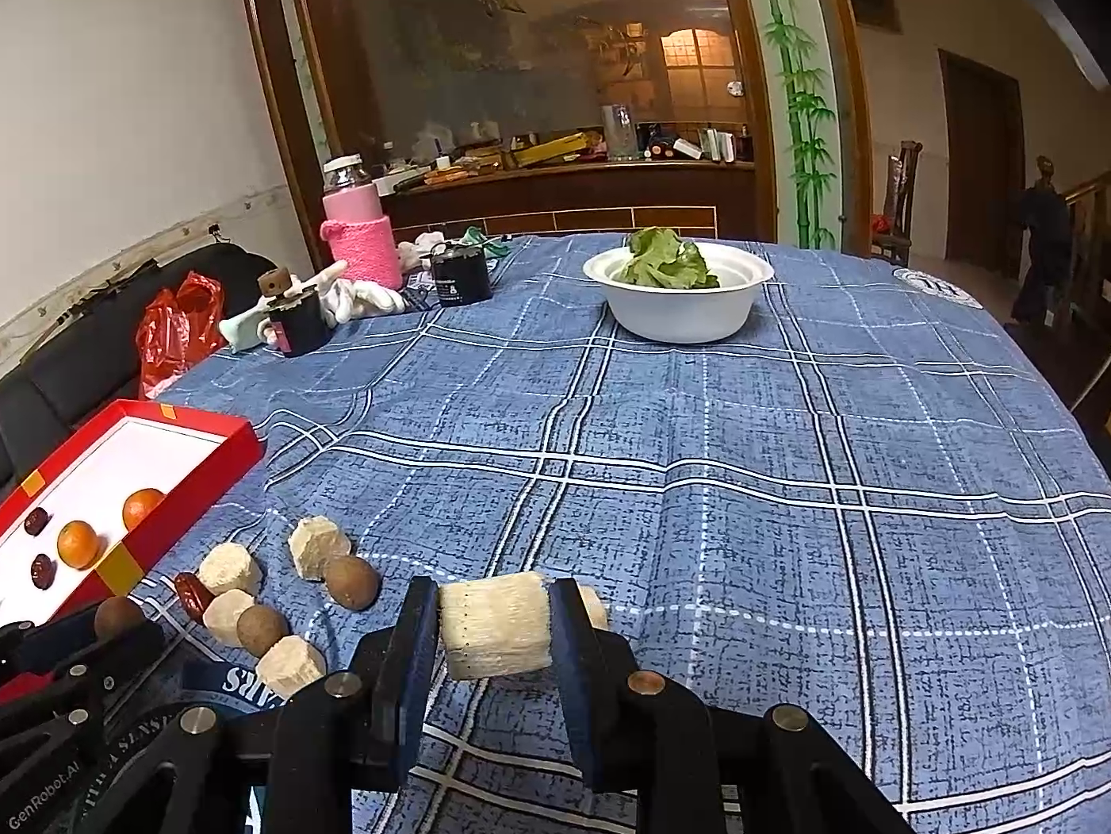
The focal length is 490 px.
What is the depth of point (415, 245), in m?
0.611
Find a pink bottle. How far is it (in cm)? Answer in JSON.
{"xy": [355, 229], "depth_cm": 51.0}
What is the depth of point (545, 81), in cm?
105.8
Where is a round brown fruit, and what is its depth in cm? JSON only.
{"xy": [350, 580], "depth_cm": 19.0}
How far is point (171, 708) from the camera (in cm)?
16.0
